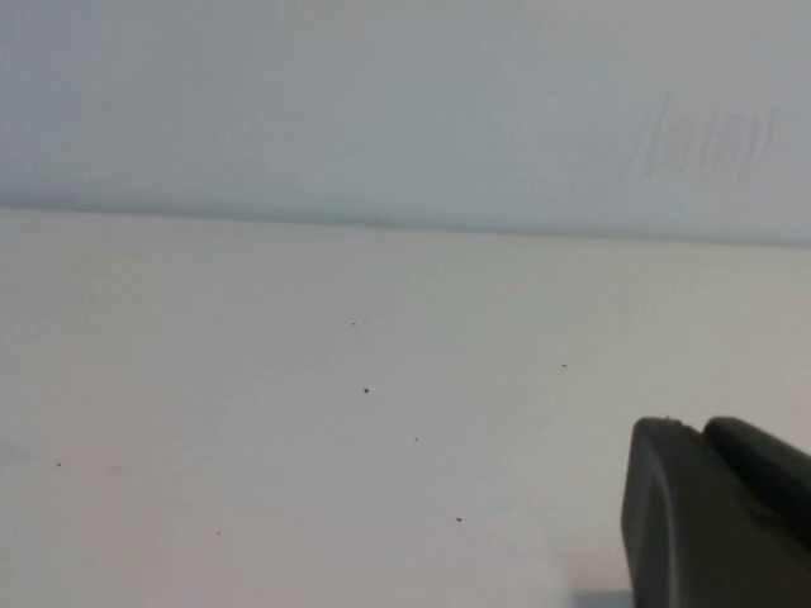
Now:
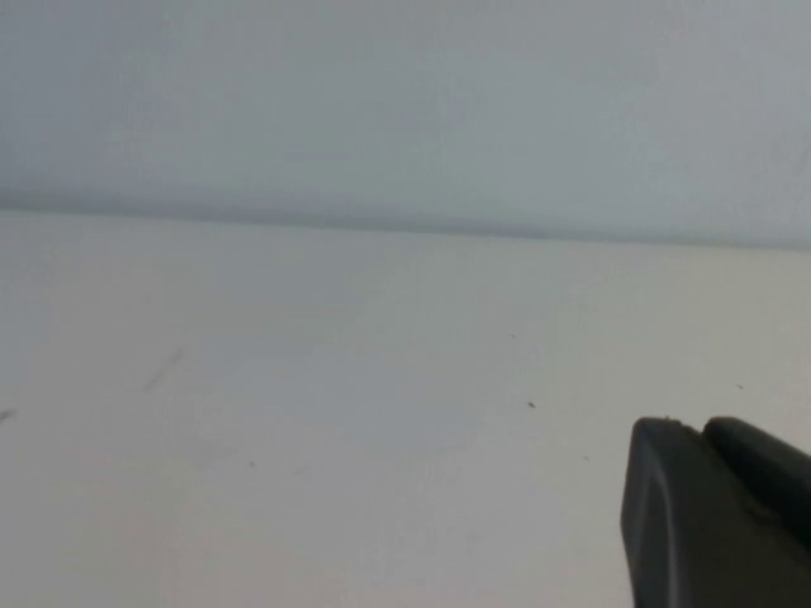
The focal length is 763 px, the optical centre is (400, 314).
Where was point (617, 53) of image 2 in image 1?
[455, 50]
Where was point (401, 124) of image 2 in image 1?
[241, 114]
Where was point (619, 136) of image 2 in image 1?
[459, 131]
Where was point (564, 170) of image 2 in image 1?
[408, 164]
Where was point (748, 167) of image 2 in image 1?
[578, 164]
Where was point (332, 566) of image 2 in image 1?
[160, 582]
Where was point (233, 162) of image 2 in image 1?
[58, 151]
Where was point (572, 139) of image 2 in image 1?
[414, 134]
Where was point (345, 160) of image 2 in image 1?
[182, 150]
